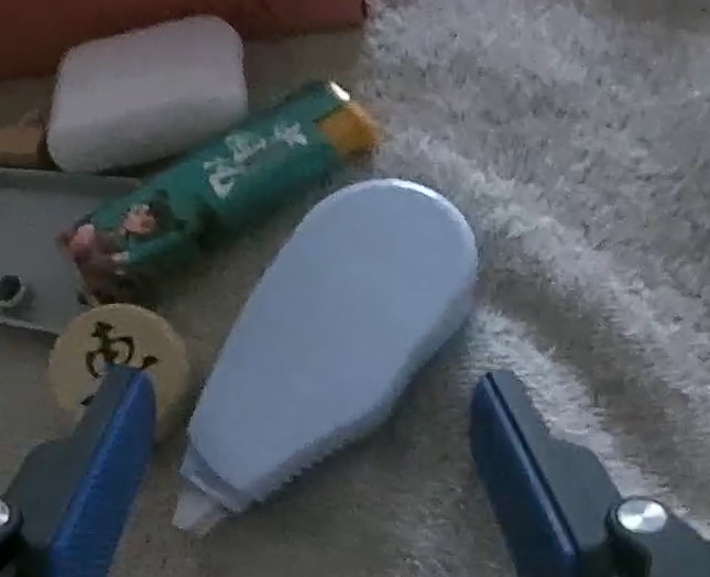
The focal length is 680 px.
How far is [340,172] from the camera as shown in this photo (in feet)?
0.529

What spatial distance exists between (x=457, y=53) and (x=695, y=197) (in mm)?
76

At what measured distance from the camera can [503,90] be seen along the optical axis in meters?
0.168

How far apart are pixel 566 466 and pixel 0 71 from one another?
7.95 inches

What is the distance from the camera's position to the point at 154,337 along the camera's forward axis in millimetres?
135

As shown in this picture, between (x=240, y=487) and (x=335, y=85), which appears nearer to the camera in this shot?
(x=240, y=487)

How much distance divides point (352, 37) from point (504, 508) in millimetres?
139

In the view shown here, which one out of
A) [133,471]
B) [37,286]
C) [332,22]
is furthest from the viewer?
[332,22]

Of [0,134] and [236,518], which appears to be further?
[0,134]

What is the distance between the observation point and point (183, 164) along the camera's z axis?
0.504 feet

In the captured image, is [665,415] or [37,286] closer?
[665,415]

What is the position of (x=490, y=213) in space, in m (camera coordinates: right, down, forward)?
(0.031, -0.017, 0.152)

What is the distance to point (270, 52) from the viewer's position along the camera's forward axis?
186 millimetres

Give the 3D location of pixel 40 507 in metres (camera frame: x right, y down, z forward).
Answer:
(-0.040, 0.029, 0.078)

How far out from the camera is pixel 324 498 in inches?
5.06

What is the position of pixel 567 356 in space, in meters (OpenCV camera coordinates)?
(0.044, 0.015, 0.135)

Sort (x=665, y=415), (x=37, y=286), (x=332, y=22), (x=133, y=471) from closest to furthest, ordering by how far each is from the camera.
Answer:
(x=133, y=471)
(x=665, y=415)
(x=37, y=286)
(x=332, y=22)

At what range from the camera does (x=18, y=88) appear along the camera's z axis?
0.195 metres

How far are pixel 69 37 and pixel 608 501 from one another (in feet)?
0.613

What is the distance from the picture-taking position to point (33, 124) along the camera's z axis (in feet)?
0.607

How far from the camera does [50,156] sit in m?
0.172

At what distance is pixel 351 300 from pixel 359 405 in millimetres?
22

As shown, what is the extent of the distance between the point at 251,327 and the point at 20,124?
0.113 metres
